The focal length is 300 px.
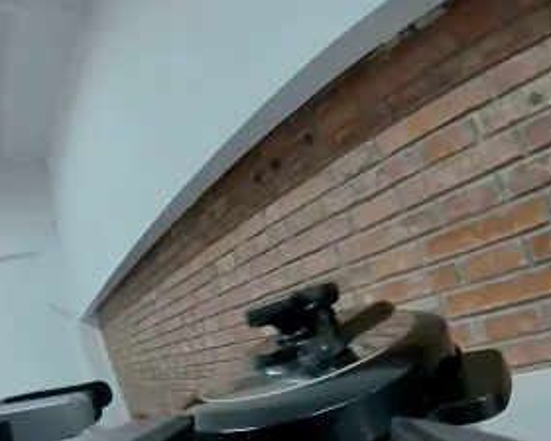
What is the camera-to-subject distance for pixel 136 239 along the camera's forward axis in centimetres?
112.4

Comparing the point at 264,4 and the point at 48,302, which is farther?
the point at 48,302

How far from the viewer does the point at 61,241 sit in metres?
2.302

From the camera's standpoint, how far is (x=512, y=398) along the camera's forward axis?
0.345 meters

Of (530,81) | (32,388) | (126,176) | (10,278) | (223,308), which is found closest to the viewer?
(530,81)

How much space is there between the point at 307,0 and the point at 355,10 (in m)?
0.118

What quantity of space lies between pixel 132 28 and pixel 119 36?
17.3 cm

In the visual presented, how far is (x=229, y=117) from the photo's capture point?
0.709 m

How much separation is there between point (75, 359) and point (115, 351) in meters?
0.484

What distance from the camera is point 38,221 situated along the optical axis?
93.83 inches

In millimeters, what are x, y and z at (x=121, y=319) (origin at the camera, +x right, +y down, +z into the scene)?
(-1046, 635, 1792)

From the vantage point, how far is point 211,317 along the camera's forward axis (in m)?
1.040

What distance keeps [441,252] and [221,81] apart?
0.637 meters

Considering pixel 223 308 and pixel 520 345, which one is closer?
pixel 520 345

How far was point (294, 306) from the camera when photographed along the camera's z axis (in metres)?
0.228

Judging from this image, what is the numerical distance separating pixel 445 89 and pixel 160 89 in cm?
83.4

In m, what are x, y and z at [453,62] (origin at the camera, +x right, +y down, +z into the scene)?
(0.327, -0.310, 0.494)

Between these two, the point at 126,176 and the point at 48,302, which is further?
the point at 48,302

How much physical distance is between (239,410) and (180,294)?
3.739ft

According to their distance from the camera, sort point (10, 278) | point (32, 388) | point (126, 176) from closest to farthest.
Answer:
point (126, 176), point (32, 388), point (10, 278)

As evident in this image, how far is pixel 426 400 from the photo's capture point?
141 millimetres

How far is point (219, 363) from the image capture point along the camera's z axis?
3.370ft

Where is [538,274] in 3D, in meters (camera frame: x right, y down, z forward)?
(0.448, 0.074, 0.400)
